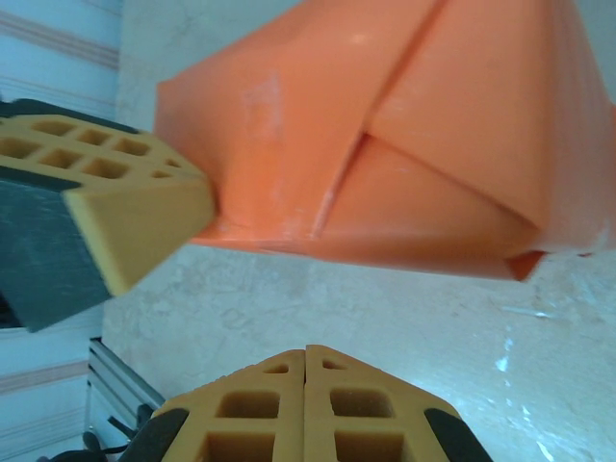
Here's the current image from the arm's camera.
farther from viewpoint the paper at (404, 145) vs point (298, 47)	point (298, 47)
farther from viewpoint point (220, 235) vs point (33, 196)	point (220, 235)
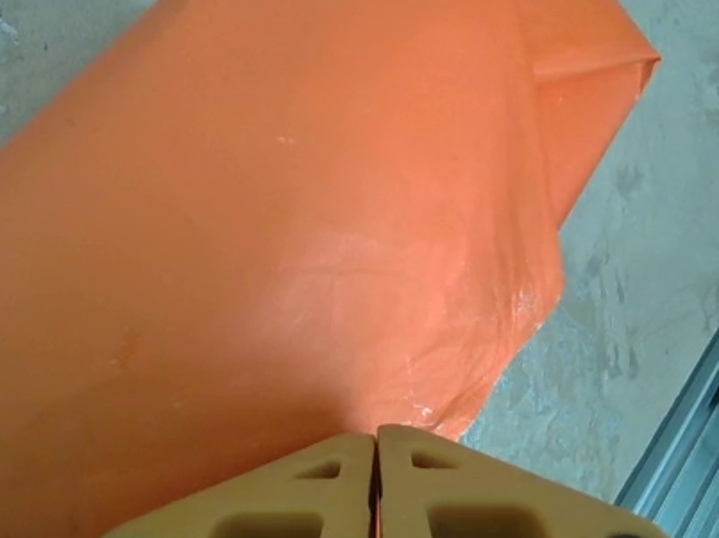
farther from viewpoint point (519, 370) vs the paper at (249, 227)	point (519, 370)
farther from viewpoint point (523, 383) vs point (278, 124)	point (523, 383)
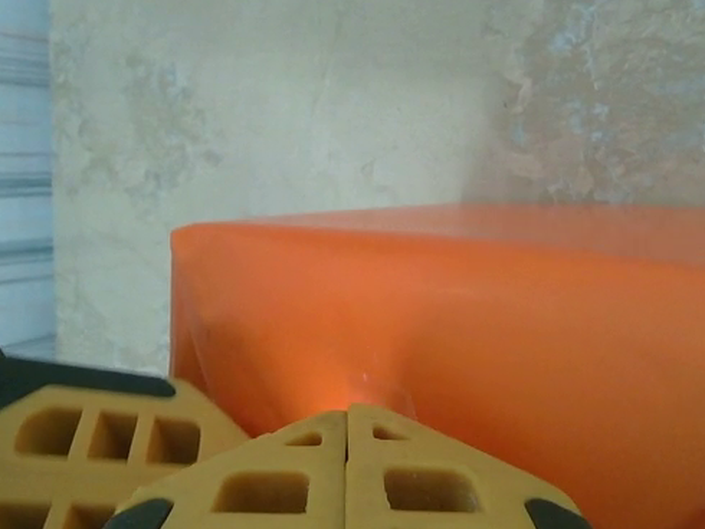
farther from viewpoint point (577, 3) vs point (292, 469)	point (577, 3)
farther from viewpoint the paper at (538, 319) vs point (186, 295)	point (186, 295)
